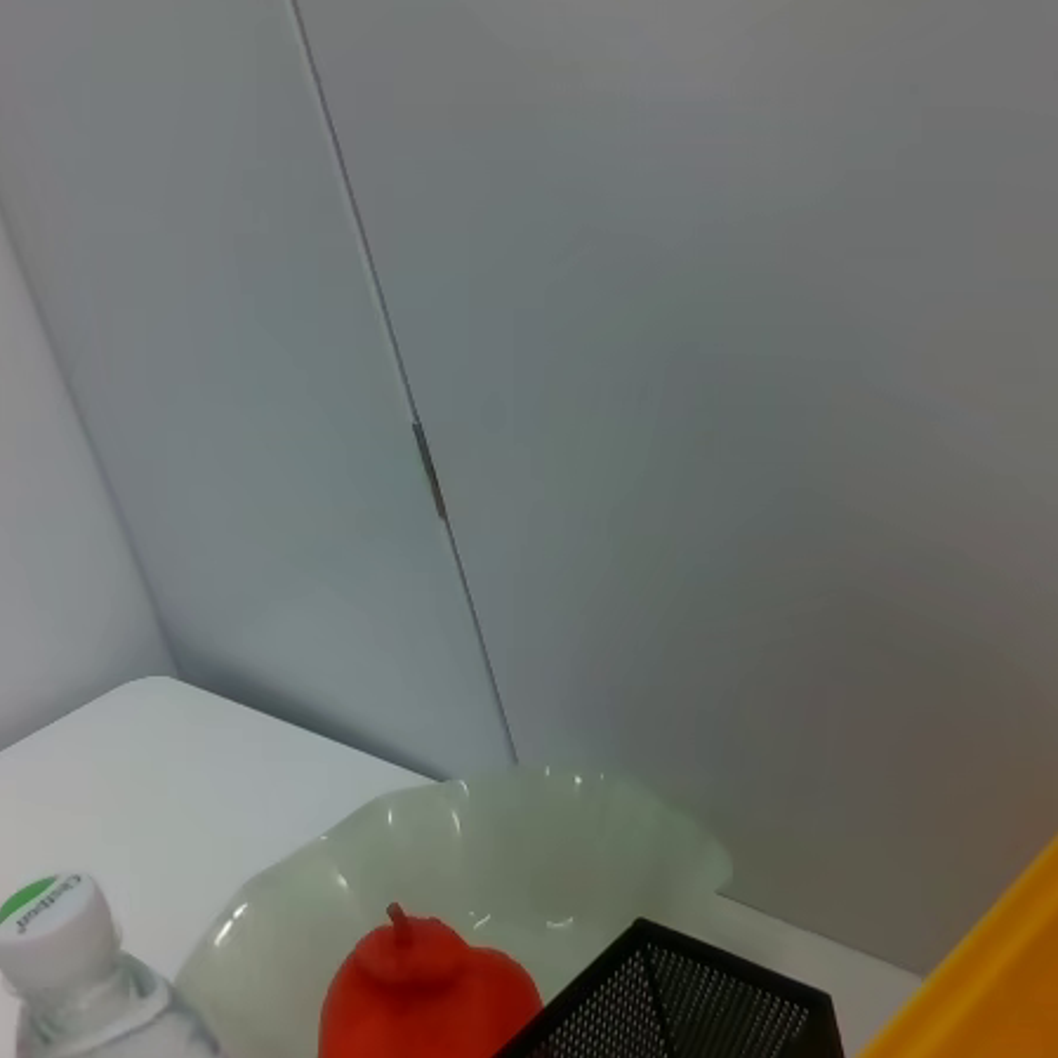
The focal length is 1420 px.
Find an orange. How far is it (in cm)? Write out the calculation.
Location: (411, 1000)
Opposite edges: (331, 982), (536, 982)
Span in pixels = 536 - 331 = 205 px
Physical span ≈ 7.7 cm
Distance = focal length * physical span / span in pixels = 1420 * 7.7 / 205 = 53.3 cm
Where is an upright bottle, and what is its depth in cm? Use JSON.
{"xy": [55, 934], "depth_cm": 39.0}
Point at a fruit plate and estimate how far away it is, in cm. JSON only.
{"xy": [592, 821], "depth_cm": 61.0}
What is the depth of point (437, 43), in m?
0.519
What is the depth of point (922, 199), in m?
0.403
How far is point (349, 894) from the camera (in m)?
0.618
